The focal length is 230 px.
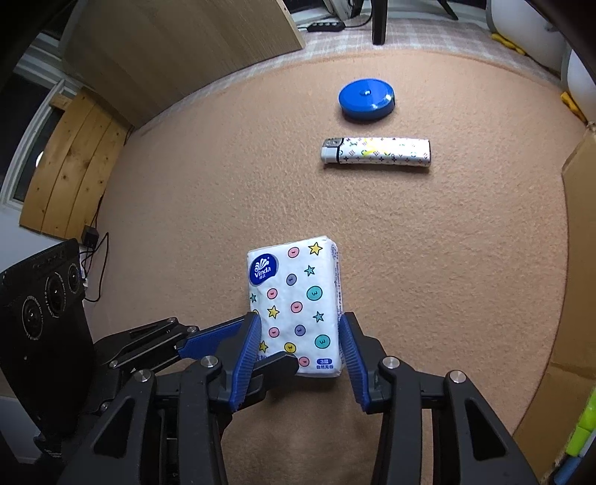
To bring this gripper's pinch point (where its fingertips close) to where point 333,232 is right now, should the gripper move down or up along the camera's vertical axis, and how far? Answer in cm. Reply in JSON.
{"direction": "up", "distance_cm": 5.5}

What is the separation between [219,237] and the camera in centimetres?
20.5

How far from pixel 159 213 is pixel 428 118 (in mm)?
328

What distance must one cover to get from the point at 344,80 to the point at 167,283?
0.962 ft

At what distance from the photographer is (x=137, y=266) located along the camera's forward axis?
0.897ft

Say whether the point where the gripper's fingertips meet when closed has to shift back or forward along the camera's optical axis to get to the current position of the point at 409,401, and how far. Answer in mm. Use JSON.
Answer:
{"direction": "back", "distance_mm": 74}

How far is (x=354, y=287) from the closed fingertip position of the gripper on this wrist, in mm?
41

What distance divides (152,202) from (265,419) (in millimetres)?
320

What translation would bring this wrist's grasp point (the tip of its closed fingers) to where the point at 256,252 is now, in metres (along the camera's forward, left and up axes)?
(0.004, 0.026, 0.040)

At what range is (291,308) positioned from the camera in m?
0.120

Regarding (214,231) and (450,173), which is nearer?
(450,173)

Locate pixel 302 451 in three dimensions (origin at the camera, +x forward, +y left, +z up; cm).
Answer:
(13.1, -0.3, -14.8)

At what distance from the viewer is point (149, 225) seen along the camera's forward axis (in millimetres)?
278

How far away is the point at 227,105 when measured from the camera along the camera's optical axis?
10.22 inches

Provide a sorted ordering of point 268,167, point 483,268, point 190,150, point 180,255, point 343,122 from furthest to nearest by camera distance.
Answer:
point 190,150 → point 180,255 → point 268,167 → point 343,122 → point 483,268

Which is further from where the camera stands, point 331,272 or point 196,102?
point 196,102

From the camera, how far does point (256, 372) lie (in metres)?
0.099

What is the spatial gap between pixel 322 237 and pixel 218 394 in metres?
0.090

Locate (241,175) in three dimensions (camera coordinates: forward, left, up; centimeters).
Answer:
(20.9, 5.6, 8.1)

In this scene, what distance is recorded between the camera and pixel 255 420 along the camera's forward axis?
15.3 centimetres

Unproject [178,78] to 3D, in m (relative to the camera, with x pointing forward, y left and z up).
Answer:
(0.310, 0.244, 0.364)

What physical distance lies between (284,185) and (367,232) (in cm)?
8.0

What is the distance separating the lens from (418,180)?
5.40 inches

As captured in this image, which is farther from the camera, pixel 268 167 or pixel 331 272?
pixel 268 167

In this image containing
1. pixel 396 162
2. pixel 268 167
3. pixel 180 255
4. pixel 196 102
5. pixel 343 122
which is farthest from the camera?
pixel 196 102

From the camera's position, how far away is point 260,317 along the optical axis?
126mm

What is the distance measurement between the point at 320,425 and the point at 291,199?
0.172 metres
